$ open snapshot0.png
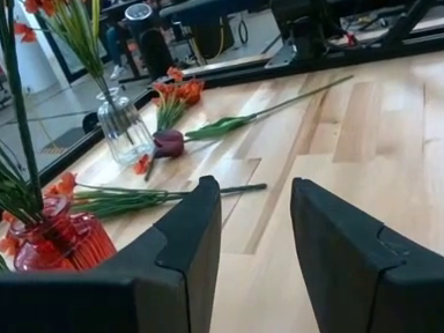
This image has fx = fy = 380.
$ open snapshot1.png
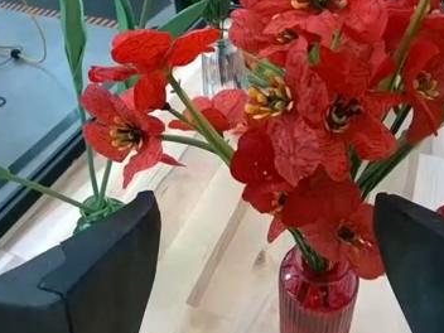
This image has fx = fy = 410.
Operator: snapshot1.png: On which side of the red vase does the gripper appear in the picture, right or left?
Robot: Left.
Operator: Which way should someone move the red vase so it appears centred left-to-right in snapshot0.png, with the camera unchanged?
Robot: Right.
